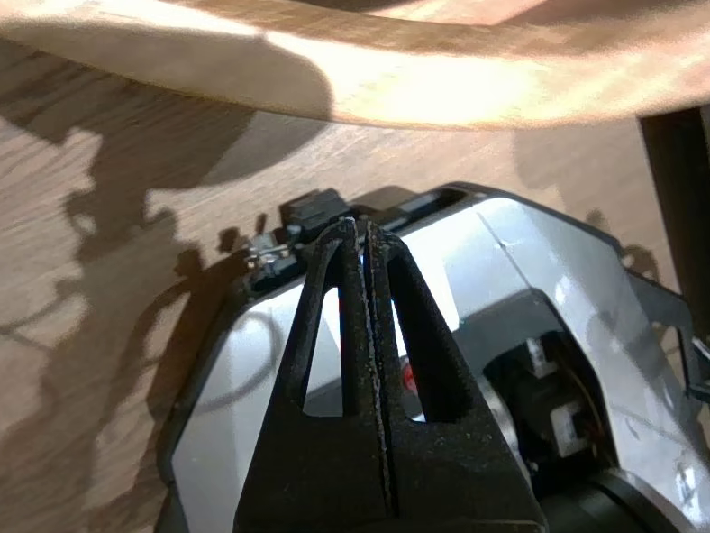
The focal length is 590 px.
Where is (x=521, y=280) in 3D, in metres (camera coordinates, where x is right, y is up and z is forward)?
(0.150, -0.013, 0.544)

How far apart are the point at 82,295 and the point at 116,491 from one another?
283mm

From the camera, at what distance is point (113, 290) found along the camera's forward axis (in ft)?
2.29

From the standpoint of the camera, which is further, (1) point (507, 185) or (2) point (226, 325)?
(1) point (507, 185)

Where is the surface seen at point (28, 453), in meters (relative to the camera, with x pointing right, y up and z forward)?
(-0.419, -0.240, 0.722)

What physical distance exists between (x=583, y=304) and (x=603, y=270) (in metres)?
0.04

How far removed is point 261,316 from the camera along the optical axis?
1.511 feet

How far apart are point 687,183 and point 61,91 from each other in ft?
2.78

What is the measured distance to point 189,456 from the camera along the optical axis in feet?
1.65

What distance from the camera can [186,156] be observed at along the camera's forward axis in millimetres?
676

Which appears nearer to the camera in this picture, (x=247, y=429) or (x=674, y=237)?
(x=247, y=429)

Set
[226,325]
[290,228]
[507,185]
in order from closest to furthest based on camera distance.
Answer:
[226,325], [290,228], [507,185]

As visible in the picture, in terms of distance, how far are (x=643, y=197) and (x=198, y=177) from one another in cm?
63.8

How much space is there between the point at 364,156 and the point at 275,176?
0.380ft

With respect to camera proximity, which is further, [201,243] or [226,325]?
[201,243]

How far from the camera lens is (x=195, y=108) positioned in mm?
659

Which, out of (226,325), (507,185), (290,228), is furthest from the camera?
(507,185)

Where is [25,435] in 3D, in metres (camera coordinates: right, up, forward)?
(-0.418, -0.214, 0.714)

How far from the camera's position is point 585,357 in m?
0.60

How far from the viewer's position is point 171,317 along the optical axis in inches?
28.71

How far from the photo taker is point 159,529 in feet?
1.76

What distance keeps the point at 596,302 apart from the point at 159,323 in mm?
502

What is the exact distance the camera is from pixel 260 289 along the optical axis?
1.569ft
